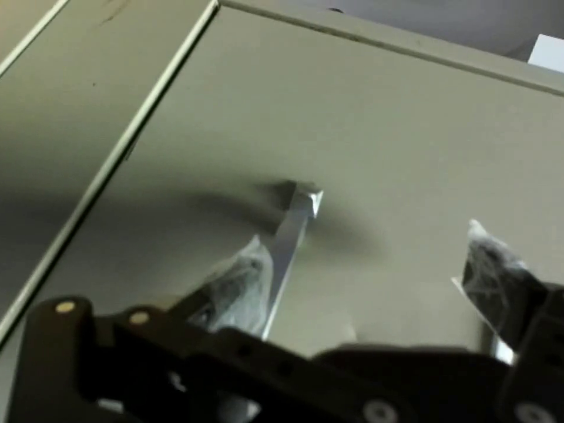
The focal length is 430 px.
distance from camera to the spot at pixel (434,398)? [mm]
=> About 83 mm from the camera.
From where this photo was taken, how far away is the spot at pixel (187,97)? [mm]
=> About 235 mm.
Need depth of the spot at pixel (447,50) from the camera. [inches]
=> 10.4 in.
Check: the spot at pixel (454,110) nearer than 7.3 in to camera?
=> No.
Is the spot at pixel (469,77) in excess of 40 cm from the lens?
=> No.
